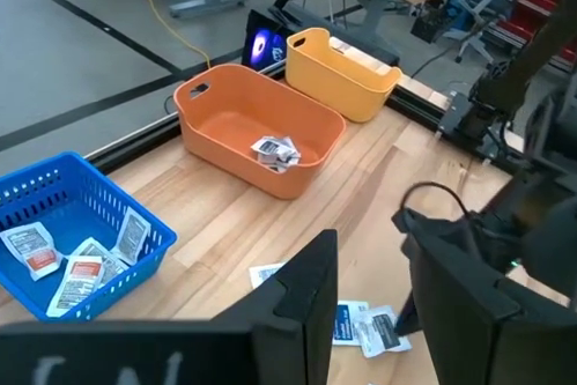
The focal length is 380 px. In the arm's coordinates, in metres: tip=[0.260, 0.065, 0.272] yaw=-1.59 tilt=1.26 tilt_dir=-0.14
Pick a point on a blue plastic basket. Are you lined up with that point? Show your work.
Blue plastic basket: at (59, 193)
Spot straight below the gripper: below the picture
Offset right in the picture ≈ -0.228 m
Offset up in the picture ≈ 0.213 m
Picture right, in the arm's axes = (cos(yaw), sin(yaw)) = (cos(-1.59), sin(-1.59)) = (-0.019, -1.000)
Picture up, in the arm's axes = (-sin(yaw), cos(yaw)) = (1.000, -0.019)
Move = offset right × picture right + offset up × picture up = -0.228 × (-0.019, -1.000) + 0.213 × (1.000, -0.019) = (0.217, 0.224) m
New position = tip + move = (0.260, 0.065) + (0.217, 0.224) = (0.477, 0.289) m
Length of the move = √(0.217² + 0.224²) = 0.312 m
Lined up (within 0.02 m)? 0.312 ≥ 0.02, so no
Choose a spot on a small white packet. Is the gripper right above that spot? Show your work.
Small white packet: at (27, 239)
Spot straight below the gripper: below the picture
Offset right in the picture ≈ -0.231 m
Offset up in the picture ≈ 0.164 m
Picture right, in the arm's axes = (cos(yaw), sin(yaw)) = (cos(-1.59), sin(-1.59)) = (-0.019, -1.000)
Picture up, in the arm's axes = (-sin(yaw), cos(yaw)) = (1.000, -0.019)
Move = offset right × picture right + offset up × picture up = -0.231 × (-0.019, -1.000) + 0.164 × (1.000, -0.019) = (0.168, 0.228) m
New position = tip + move = (0.260, 0.065) + (0.168, 0.228) = (0.428, 0.293) m
Length of the move = √(0.168² + 0.228²) = 0.283 m
Lined up (within 0.02 m)? 0.283 ≥ 0.02, so no
